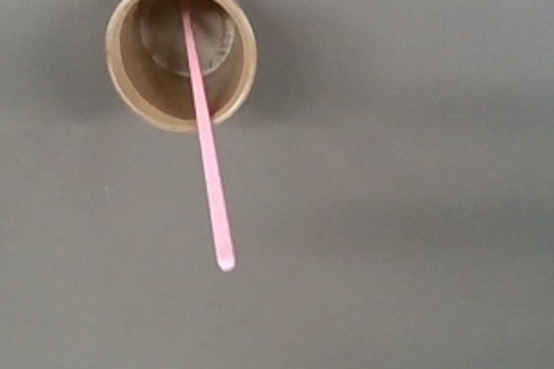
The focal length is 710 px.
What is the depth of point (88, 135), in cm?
51.3
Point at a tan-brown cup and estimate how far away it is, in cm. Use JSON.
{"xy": [160, 97], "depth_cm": 42.5}
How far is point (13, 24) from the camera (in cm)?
49.0
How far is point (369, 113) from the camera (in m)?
0.51
